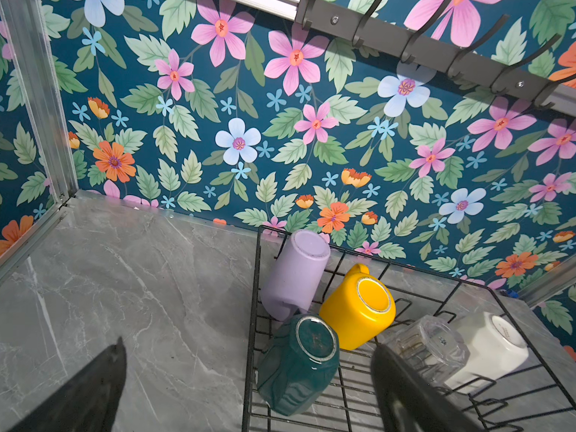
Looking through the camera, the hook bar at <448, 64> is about 15.8 inches away.
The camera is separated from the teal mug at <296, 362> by 10.6 inches.
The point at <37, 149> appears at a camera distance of 16.1 inches.
